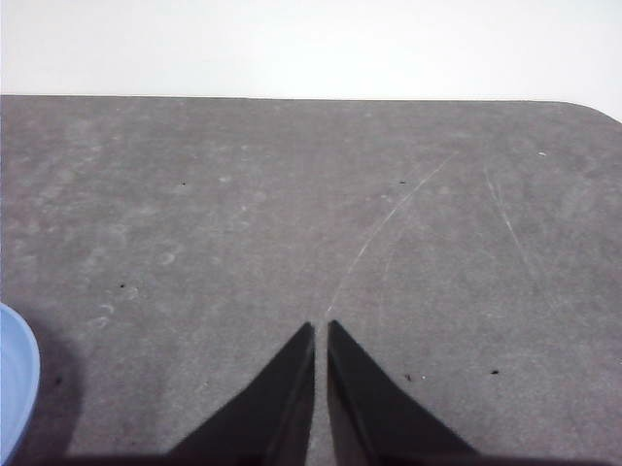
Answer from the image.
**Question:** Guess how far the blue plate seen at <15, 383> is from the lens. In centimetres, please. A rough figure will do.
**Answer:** 23

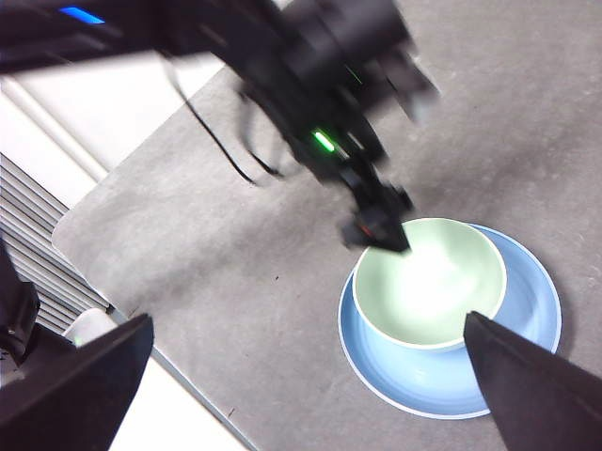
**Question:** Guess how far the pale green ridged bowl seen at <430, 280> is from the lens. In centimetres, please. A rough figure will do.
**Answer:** 44

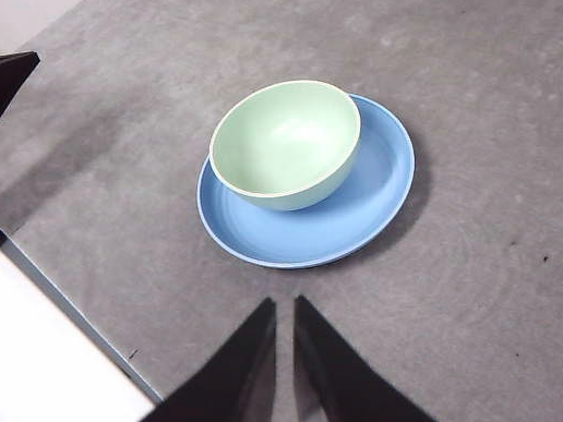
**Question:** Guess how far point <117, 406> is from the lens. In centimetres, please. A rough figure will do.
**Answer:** 38

